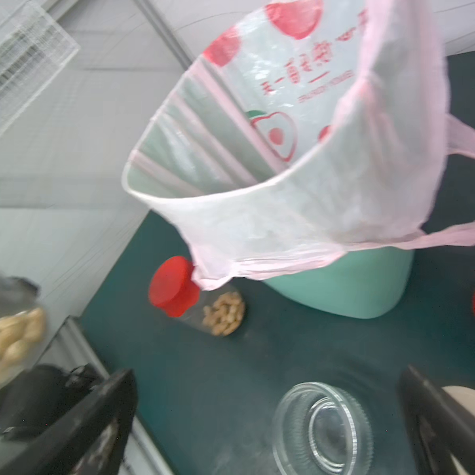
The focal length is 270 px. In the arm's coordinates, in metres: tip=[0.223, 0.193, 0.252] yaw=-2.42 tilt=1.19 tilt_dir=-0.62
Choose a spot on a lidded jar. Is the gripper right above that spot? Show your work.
Lidded jar: at (199, 304)
Going straight down, the gripper lands at: (386, 432)
Error right in the image ~ -0.184 m
Error up in the image ~ 0.125 m
Image right, in the arm's axes = (cos(yaw), sin(yaw)) = (cos(-2.42), sin(-2.42)) = (-0.751, -0.661)
Image up, in the arm's axes = (-sin(yaw), cos(yaw)) = (0.661, -0.751)
Move = error right * image right + error up * image up = -0.184 * (-0.751, -0.661) + 0.125 * (0.661, -0.751) = (0.221, 0.028) m
Goal = tip + move = (0.223, 0.193) + (0.221, 0.028) = (0.444, 0.221) m
Length of the move = sqrt(0.221**2 + 0.028**2) = 0.223 m
Lined up (within 0.02 m)? 0.223 >= 0.02, so no
